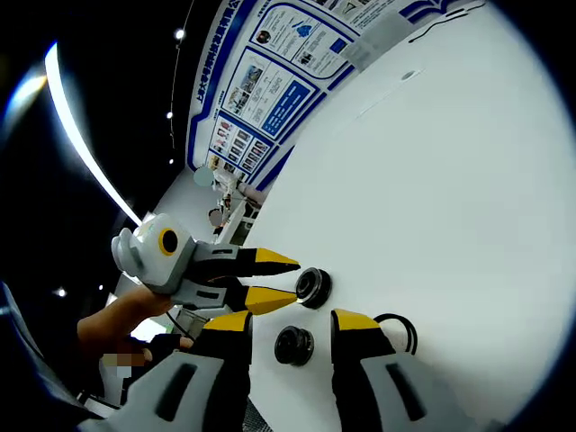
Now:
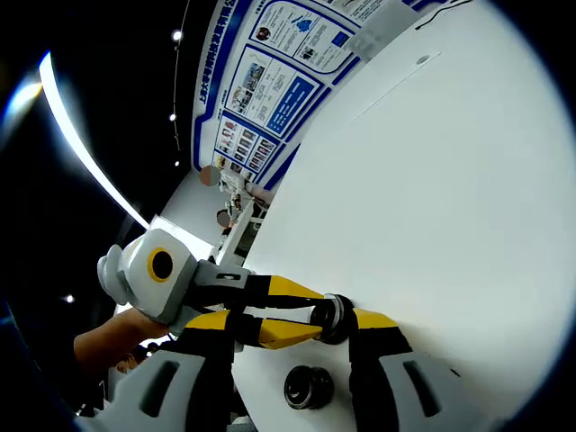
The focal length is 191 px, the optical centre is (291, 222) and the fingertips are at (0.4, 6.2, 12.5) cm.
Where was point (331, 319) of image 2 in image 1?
[311, 287]
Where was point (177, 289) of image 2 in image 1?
[180, 262]
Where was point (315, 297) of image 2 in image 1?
[293, 263]
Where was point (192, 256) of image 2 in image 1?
[191, 238]
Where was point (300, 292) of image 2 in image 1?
[281, 259]
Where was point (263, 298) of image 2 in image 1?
[250, 268]
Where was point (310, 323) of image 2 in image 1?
[294, 292]
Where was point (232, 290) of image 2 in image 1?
[225, 261]
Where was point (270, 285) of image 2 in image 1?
[256, 255]
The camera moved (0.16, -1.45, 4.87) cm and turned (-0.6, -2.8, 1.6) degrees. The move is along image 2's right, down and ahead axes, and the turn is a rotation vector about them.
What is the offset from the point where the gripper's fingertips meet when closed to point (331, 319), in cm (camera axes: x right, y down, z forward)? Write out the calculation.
Match in image 1: (311, 287)
Lens distortion: too large to triangulate
Estimated depth ≈ 13.1 cm
Right of the camera ≈ 3.1 cm
Down from the camera ≈ 7.4 cm
From the fingertips = (right, down, depth) − fingertips = (3.1, 7.4, 13.1) − (0.4, 6.2, 12.5) = (2.7, 1.2, 0.6) cm
Would the fingertips close on that exact spot? maybe
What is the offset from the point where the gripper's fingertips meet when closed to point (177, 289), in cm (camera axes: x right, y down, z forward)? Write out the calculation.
Match in image 1: (180, 262)
Lens distortion: too large to triangulate
Estimated depth ≈ 13.5 cm
Right of the camera ≈ -9.8 cm
Down from the camera ≈ 5.7 cm
From the fingertips = (right, down, depth) − fingertips = (-9.8, 5.7, 13.5) − (0.4, 6.2, 12.5) = (-10.2, -0.5, 1.0) cm
Would the fingertips close on that exact spot? no
